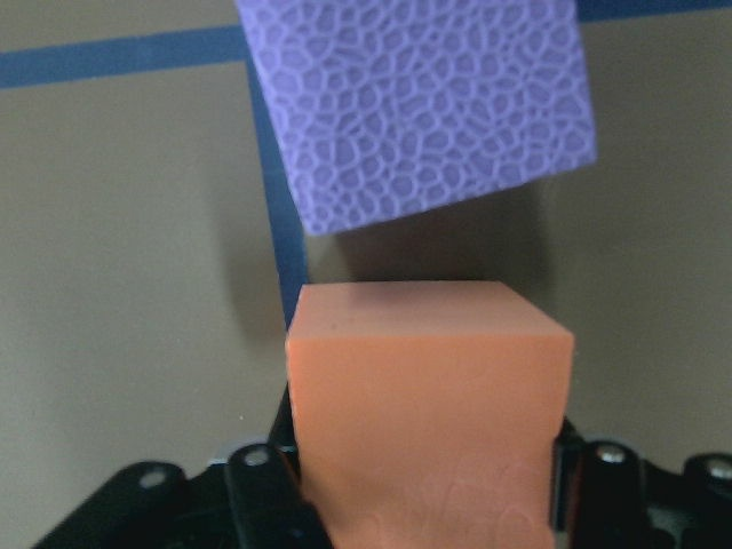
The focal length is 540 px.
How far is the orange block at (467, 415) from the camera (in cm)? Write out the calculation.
Actual span ≈ 5.9 cm
Edges: (293, 415), (563, 415)
Span in pixels = 563 − 293 = 270 px
Distance = focal length × actual span / span in pixels = 540 × 5.9 / 270 = 11.8 cm
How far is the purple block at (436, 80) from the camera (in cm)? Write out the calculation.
Actual span ≈ 5.8 cm
Edges: (272, 119), (581, 46)
Span in pixels = √((581 − 272)² + (119 − 46)²) = 318 px
Distance = focal length × actual span / span in pixels = 540 × 5.8 / 318 = 9.8 cm
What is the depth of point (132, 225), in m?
0.167
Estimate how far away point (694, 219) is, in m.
0.171
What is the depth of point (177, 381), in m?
0.180
